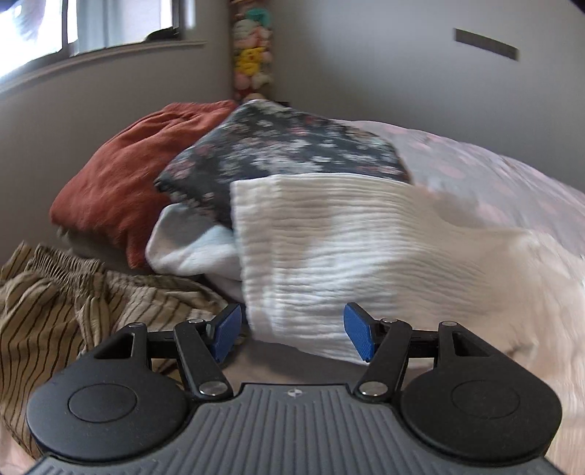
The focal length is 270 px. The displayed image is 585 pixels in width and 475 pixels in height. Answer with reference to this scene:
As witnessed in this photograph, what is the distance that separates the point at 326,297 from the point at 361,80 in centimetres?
173.2

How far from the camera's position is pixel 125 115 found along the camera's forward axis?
1040 mm

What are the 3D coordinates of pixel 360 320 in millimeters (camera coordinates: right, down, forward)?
(29, 33, 112)

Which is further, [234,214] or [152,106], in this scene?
[152,106]

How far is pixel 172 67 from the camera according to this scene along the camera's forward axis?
1169 mm

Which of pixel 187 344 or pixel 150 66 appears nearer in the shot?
pixel 187 344

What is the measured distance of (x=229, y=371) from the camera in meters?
0.22

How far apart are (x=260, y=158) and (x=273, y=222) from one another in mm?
82

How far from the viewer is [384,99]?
148.2 cm

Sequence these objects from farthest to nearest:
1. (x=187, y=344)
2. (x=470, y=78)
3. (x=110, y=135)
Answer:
(x=470, y=78) > (x=110, y=135) > (x=187, y=344)

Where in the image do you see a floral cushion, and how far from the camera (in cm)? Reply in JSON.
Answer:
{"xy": [285, 154], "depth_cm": 26.3}

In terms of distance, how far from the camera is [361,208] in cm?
19.9

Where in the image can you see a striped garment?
(55, 311)

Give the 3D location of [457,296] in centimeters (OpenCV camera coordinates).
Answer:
(14.7, 4.7, 21.2)

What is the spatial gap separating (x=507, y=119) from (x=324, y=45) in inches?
49.17

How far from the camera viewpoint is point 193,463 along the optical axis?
0.119ft

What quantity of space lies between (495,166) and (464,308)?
707mm

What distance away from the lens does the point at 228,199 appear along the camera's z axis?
0.20 metres

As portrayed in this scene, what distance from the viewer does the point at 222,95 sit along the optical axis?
1.60 metres
